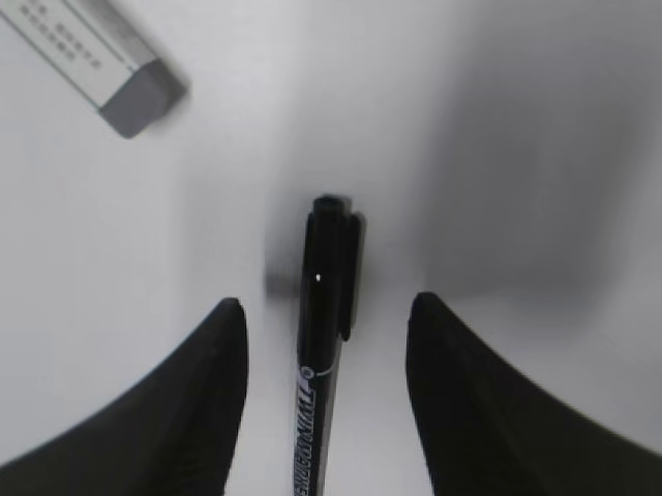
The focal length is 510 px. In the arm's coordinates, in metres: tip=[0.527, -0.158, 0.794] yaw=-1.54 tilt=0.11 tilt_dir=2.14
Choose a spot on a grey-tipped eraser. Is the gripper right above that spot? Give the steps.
Grey-tipped eraser: pixel (98, 62)
Going straight down, the gripper lands at: (330, 314)
Offset right in the image ≈ -0.046 m
Offset up in the image ≈ 0.060 m
Image right, in the arm's axes = (cos(yaw), sin(yaw)) = (cos(-1.54), sin(-1.54)) = (0.031, -1.000)
Image up, in the arm's axes = (-sin(yaw), cos(yaw)) = (1.000, 0.031)
Move = offset right × image right + offset up × image up = -0.046 × (0.031, -1.000) + 0.060 × (1.000, 0.031) = (0.059, 0.048) m
Goal = tip + move = (0.527, -0.158) + (0.059, 0.048) = (0.586, -0.110) m
Length of the move = √(0.059² + 0.048²) = 0.076 m
Lined up (within 0.02 m)? 0.076 ≥ 0.02, so no
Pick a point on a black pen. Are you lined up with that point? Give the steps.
Black pen: pixel (322, 351)
Going straight down, the gripper lands at: (330, 314)
Offset right in the image ≈ -0.001 m
Offset up in the image ≈ -0.013 m
Image right, in the arm's axes = (cos(yaw), sin(yaw)) = (cos(-1.54), sin(-1.54)) = (0.031, -1.000)
Image up, in the arm's axes = (-sin(yaw), cos(yaw)) = (1.000, 0.031)
Move = offset right × image right + offset up × image up = -0.001 × (0.031, -1.000) + (-0.013) × (1.000, 0.031) = (-0.013, 0.001) m
Goal = tip + move = (0.527, -0.158) + (-0.013, 0.001) = (0.514, -0.157) m
Length of the move = √((-0.013)² + 0.001²) = 0.013 m
Lined up (within 0.02 m)? 0.013 < 0.02, so yes
